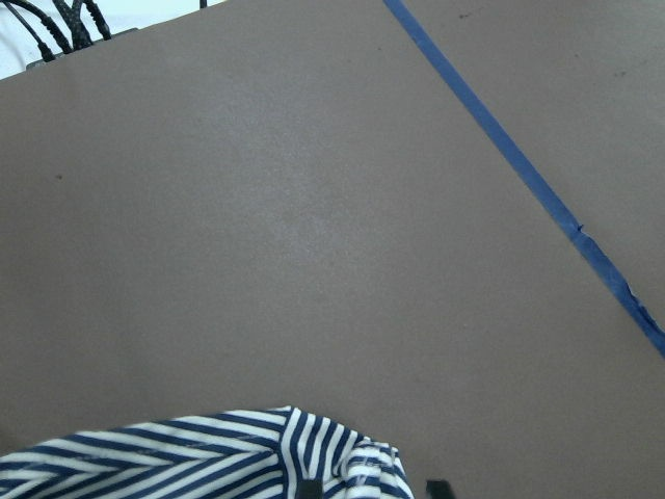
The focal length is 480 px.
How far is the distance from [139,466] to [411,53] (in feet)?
0.83

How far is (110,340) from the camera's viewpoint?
0.687 ft

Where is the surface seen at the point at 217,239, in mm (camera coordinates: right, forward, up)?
(-56, 232, 4)

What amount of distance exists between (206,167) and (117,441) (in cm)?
13.3

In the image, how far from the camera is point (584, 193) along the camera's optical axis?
247 mm

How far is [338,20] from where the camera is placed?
29.4 cm

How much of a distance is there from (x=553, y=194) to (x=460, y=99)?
7.4 cm

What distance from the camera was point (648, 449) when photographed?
7.79 inches

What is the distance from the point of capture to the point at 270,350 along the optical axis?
0.21m

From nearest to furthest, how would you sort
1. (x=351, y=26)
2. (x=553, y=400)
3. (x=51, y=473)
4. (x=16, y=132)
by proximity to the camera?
(x=51, y=473)
(x=553, y=400)
(x=16, y=132)
(x=351, y=26)

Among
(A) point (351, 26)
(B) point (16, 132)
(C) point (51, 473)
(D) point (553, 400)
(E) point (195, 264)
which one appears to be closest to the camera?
(C) point (51, 473)

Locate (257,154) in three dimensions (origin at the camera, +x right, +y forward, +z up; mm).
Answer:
(-40, 253, 49)

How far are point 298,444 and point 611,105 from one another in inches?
9.73

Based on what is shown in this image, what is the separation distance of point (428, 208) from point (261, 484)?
0.479ft

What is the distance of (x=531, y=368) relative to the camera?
0.21m

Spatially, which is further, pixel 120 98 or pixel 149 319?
pixel 120 98

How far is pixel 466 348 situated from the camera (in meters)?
0.21

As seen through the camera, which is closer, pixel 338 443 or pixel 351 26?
pixel 338 443

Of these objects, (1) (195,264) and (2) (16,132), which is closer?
(1) (195,264)

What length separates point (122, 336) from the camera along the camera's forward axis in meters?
0.21

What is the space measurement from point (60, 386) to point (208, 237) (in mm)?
88

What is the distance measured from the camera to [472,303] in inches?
8.74

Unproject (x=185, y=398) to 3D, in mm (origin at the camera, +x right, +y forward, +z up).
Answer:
(-62, 200, -63)
